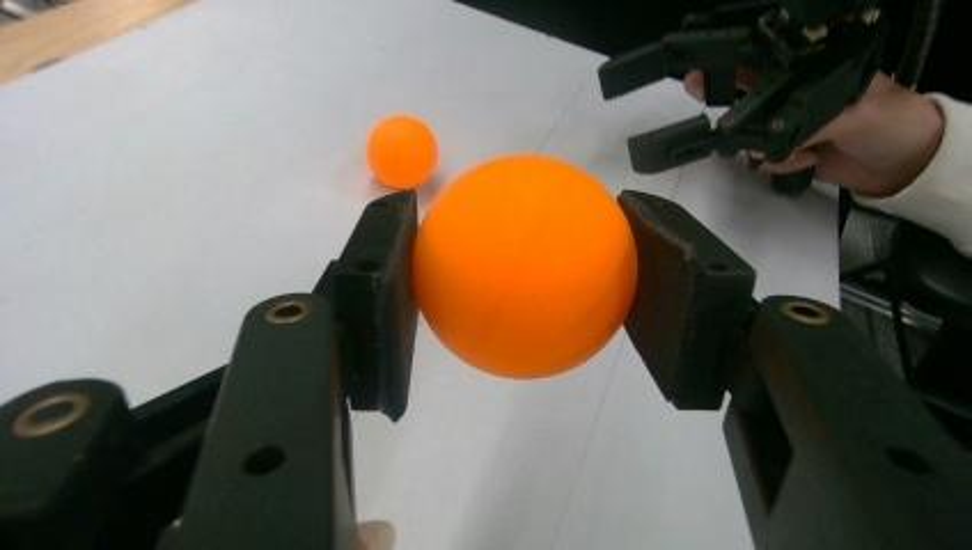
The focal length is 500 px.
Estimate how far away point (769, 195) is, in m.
0.339
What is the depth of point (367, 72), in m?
0.362
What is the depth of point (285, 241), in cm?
25.6
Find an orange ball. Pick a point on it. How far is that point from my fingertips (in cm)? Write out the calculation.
Where the fingertips would meet: at (507, 253), depth ≈ 10.8 cm
Orange ball: at (402, 147), depth ≈ 26.5 cm
Ahead = object depth - fingertip depth = 26.5 - 10.8 = 15.7 cm
Right of the fingertips ≈ -4.9 cm
Down from the fingertips ≈ -6.3 cm
Straight-line distance = √(ahead² + right² + down²) = √(15.7² + (-4.9)² + (-6.3)²) = 17.6 cm
